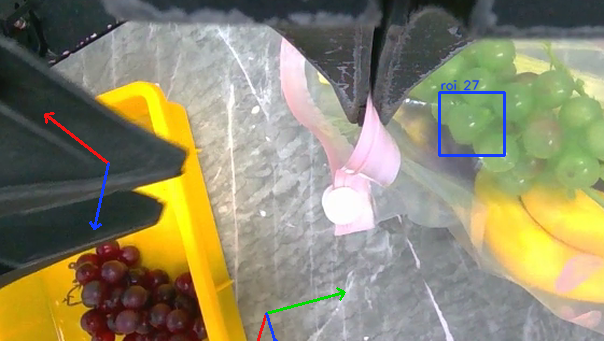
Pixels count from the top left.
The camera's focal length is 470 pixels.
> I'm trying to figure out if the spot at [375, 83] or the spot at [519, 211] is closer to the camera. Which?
the spot at [375, 83]
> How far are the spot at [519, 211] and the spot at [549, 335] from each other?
17.5 cm
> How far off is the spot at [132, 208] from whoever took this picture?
23.3 cm
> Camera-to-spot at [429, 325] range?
38.8 cm
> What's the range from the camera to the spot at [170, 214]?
46.1 cm
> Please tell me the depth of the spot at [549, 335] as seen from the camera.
35.5 cm
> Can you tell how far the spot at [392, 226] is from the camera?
39.2 cm
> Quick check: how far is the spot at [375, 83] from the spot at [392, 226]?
30.1 cm
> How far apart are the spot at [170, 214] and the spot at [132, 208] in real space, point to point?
23.4 cm
